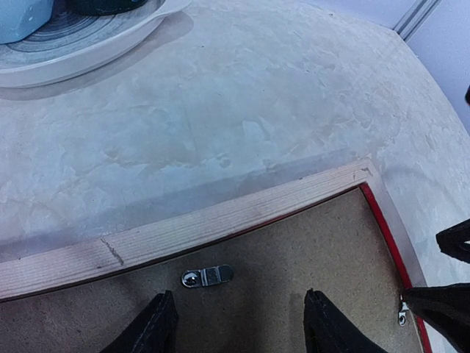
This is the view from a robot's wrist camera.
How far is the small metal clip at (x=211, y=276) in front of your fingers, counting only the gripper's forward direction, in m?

0.020 m from the fingertips.

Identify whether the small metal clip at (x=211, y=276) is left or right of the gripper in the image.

The answer is left.

